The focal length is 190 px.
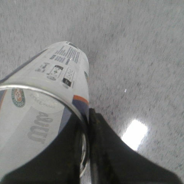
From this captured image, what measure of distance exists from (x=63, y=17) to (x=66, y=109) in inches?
9.31

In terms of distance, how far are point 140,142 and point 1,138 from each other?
0.219 m

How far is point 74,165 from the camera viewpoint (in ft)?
0.223

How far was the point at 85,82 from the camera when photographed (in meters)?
0.156

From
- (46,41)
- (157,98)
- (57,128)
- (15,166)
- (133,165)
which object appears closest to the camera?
(133,165)

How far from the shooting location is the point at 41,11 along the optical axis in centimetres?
35.5

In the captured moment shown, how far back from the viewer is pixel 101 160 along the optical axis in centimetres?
8.0

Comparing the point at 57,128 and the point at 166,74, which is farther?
the point at 166,74

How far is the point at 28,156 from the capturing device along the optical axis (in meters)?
0.145

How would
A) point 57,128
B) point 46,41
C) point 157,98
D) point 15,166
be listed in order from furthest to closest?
point 46,41, point 157,98, point 57,128, point 15,166

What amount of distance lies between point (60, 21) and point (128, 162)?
33.1 cm

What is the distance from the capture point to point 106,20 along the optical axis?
34.8 centimetres

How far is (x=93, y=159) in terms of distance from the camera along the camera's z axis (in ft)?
0.340

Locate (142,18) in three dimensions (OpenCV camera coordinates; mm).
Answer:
(94, -136, 348)

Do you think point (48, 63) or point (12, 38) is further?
point (12, 38)

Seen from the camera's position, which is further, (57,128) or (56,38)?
(56,38)

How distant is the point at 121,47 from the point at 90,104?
0.116m

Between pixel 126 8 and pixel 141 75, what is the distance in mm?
134

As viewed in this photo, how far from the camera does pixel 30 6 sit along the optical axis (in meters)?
0.358

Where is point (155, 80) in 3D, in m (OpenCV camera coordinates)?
(0.107, -0.020, 0.324)

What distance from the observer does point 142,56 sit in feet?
1.090

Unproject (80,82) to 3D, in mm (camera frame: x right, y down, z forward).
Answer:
(-9, -7, 139)
